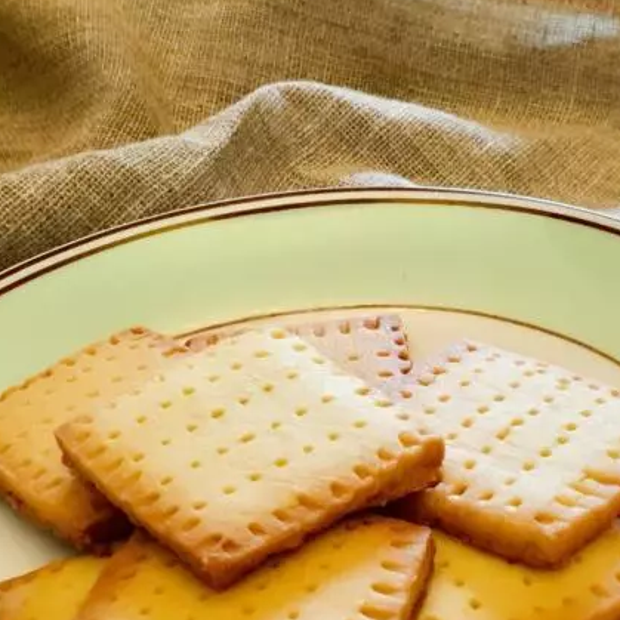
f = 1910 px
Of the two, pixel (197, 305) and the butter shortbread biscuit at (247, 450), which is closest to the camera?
The butter shortbread biscuit at (247, 450) sits closer.

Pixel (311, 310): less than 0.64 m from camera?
yes

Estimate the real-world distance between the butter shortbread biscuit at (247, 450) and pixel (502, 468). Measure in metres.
Approximately 0.045 m.

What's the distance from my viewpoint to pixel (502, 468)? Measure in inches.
About 13.1 in from the camera.

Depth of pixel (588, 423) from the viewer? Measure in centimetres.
34.1 cm from the camera.

